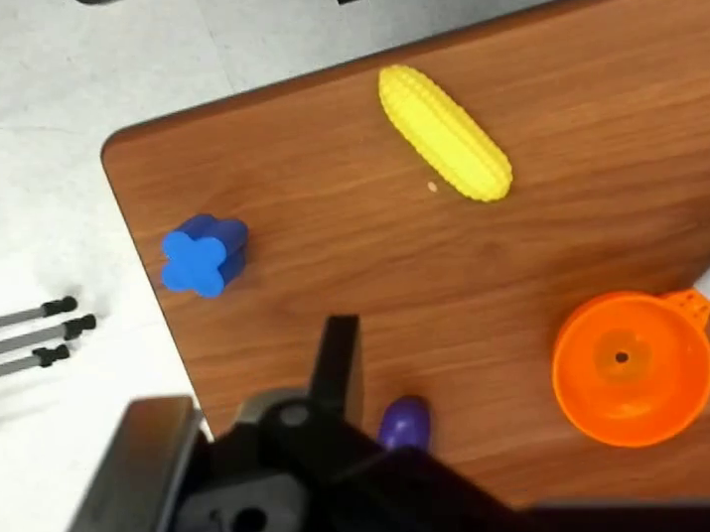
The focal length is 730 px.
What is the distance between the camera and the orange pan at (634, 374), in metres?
Close to 0.426 metres.

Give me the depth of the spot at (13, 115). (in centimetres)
134.2 centimetres from the camera.

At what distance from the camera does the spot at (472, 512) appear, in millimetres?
85 millimetres from the camera.

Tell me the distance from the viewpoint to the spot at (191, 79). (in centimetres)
125.1 centimetres from the camera.

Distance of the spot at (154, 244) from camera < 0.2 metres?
no

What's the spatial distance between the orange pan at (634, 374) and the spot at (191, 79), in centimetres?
Just about 100.8 centimetres.

